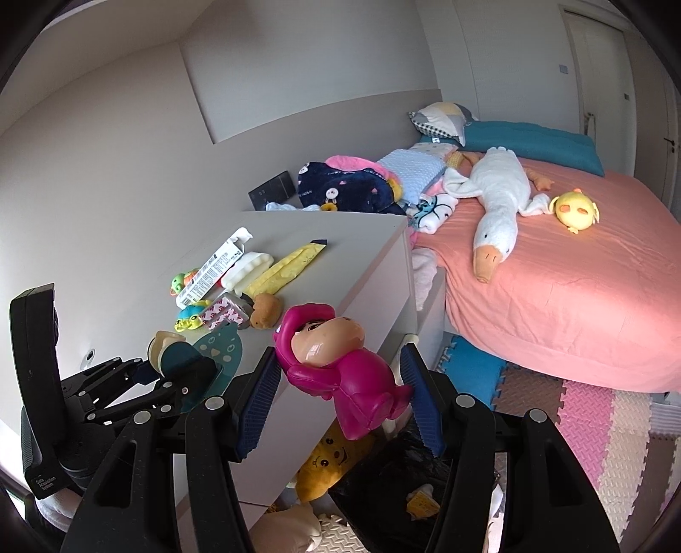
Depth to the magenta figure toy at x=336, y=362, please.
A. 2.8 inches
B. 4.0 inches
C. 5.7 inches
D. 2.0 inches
B

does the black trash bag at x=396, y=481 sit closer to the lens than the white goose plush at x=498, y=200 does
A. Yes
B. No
A

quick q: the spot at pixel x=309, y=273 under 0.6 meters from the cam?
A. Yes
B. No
A

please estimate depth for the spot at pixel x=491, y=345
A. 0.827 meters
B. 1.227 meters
A

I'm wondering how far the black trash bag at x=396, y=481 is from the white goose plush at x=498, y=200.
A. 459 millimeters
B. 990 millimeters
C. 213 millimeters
B

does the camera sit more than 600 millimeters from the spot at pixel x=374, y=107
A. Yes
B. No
A

